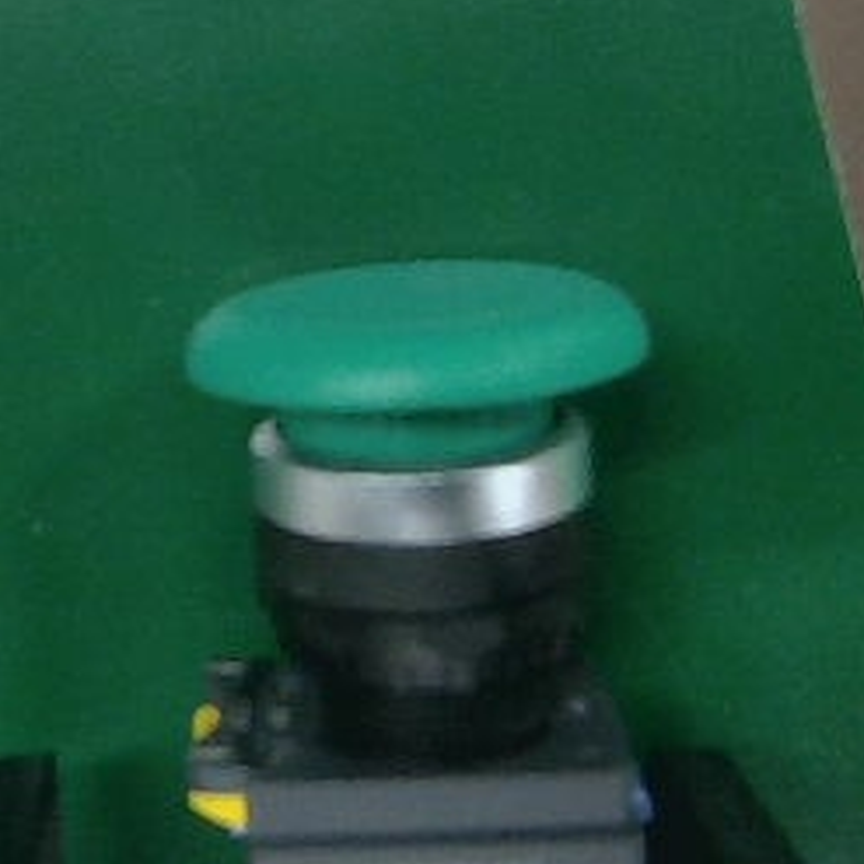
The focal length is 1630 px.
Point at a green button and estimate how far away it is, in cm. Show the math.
Pixel: (386, 365)
Edge pixels: (187, 363), (634, 363)
Apparent size = 634 - 187 = 447 px
Real size: about 4.0 cm
Distance = focal length * real size / apparent size = 1630 * 4.0 / 447 = 14.6 cm
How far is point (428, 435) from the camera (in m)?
0.136
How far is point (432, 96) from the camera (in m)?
0.153
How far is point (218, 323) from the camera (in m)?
0.150
